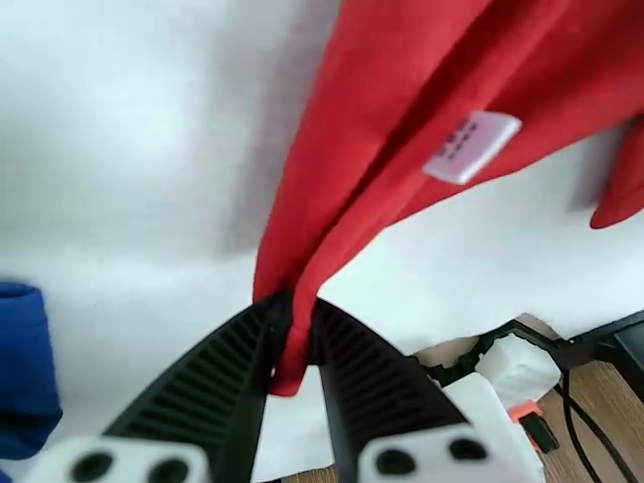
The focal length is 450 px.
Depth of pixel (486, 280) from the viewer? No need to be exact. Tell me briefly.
Around 8 inches.
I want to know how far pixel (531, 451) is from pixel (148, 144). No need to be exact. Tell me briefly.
Roughly 8 inches.
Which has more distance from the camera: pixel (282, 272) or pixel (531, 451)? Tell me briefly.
Pixel (531, 451) sits farther back.
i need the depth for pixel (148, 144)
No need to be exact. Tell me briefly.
Estimated at 4 inches.
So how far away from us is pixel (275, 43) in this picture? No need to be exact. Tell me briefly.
That's 4 inches.
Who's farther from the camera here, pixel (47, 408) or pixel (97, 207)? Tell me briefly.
Pixel (47, 408), by depth.
